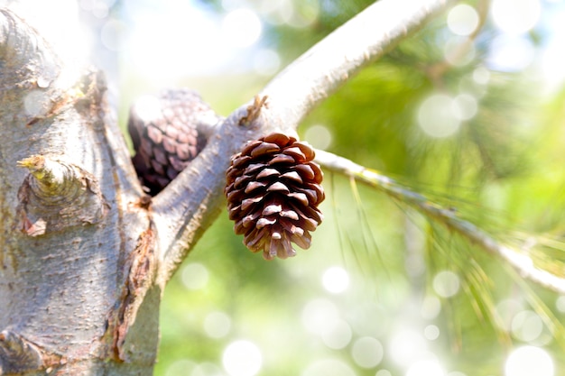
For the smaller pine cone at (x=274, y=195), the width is 6 centimetres.
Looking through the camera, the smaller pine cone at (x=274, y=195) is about 52 centimetres away.
